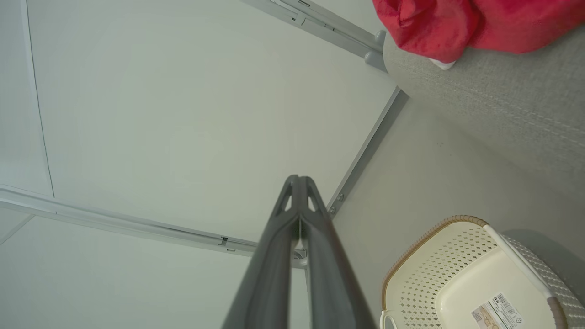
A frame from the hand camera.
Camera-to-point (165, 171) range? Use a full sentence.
The estimated depth of point (165, 171) from the camera is 88.6 centimetres.
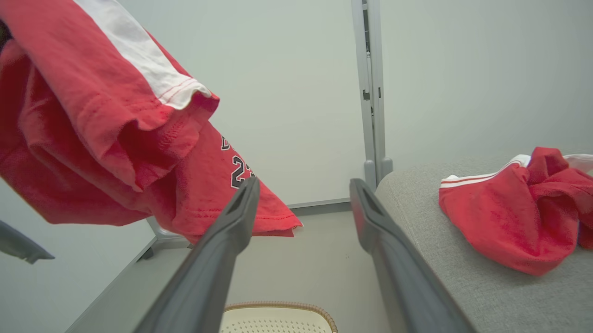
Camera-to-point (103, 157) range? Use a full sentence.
The estimated depth of point (103, 157) from the camera is 10.4 centimetres.
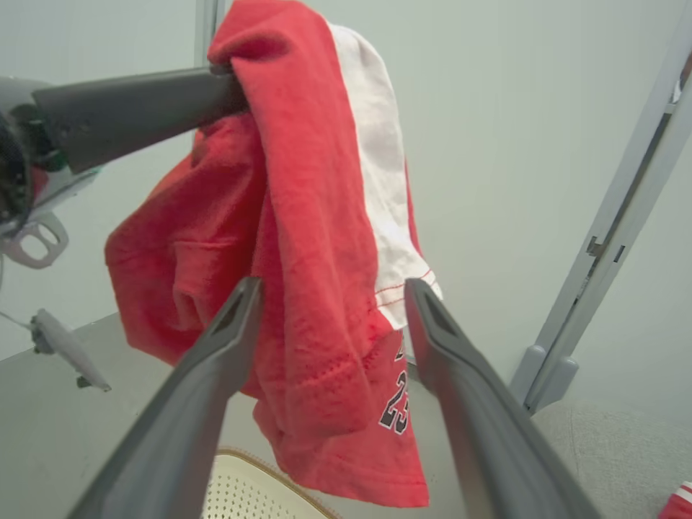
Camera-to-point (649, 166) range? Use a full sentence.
The estimated depth of point (649, 166) from the camera is 65.0 centimetres.
